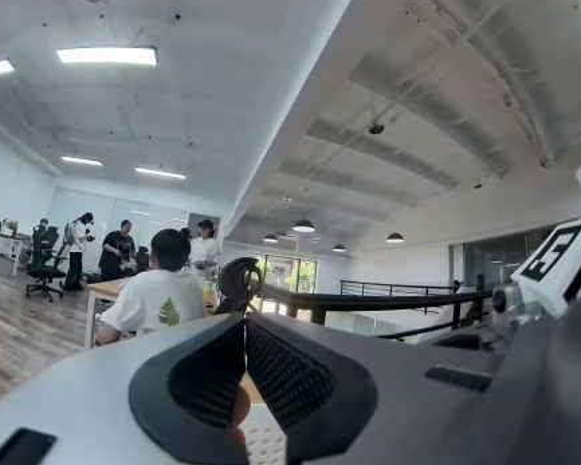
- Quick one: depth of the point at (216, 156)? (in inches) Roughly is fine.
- 175 in
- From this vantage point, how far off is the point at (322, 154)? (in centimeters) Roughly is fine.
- 446 cm
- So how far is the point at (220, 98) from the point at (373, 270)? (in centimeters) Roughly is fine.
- 703 cm
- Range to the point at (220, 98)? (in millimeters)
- 2733 mm
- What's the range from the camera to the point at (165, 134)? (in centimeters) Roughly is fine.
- 355 cm
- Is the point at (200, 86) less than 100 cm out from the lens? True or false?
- false
